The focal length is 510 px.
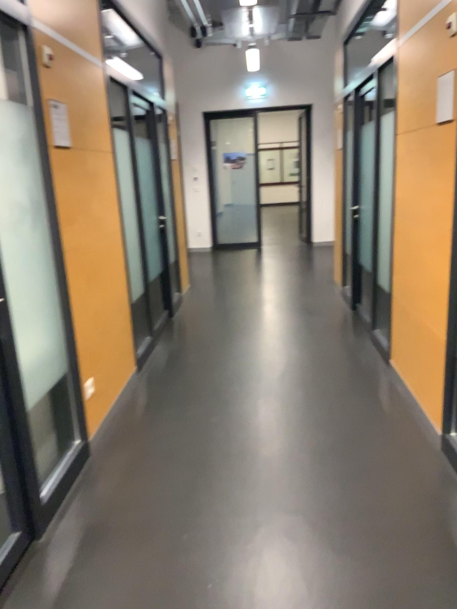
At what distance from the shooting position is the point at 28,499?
2057 mm

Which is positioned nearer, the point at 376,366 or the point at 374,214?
the point at 376,366

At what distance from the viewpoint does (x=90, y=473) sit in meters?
2.52

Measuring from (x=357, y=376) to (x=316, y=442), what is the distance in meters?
0.94

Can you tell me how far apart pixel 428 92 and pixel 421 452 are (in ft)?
5.74

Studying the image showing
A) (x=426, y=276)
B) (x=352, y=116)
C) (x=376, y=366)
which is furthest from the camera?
(x=352, y=116)

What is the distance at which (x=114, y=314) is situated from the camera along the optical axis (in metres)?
3.36

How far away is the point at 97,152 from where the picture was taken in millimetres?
2941

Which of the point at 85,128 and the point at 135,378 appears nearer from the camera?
the point at 85,128

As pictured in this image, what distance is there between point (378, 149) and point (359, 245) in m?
0.79

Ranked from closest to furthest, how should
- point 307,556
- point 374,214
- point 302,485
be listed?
point 307,556 → point 302,485 → point 374,214

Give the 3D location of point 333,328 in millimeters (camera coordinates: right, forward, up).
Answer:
(930, 4477, -268)

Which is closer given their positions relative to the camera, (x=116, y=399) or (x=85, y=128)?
(x=85, y=128)

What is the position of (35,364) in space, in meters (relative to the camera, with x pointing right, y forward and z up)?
(-0.84, 2.22, -0.29)

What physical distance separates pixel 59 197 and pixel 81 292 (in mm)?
515

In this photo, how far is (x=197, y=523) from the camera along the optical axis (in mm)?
2098

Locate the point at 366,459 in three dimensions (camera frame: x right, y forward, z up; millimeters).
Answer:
(680, 2490, -789)

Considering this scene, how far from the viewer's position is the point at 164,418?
9.92ft

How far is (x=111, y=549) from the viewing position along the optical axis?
198 centimetres

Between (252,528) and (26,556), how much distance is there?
35.1 inches

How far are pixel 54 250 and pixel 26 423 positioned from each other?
0.83m

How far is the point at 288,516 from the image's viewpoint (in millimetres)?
2105

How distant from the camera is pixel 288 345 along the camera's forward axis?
4.16 meters
